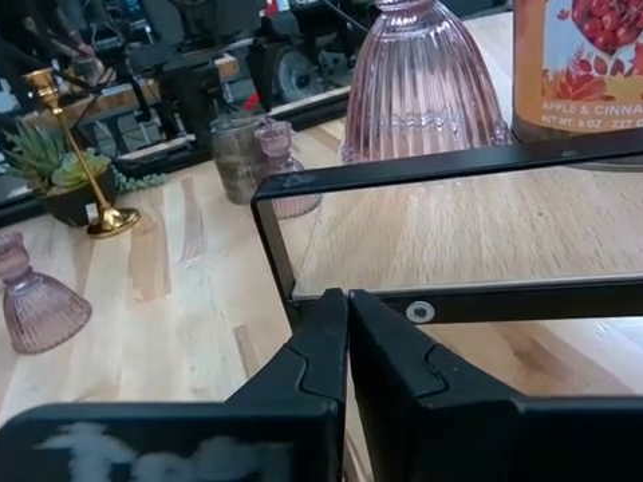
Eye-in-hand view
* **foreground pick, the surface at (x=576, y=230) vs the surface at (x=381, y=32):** the surface at (x=576, y=230)
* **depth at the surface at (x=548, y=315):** 108 mm
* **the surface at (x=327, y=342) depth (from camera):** 77 mm
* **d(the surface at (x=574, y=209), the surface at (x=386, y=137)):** 69 mm
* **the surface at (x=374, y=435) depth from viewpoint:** 85 mm
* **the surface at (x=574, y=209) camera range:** 127 mm
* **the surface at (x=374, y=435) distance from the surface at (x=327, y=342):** 24 mm
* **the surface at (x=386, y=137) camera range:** 164 mm
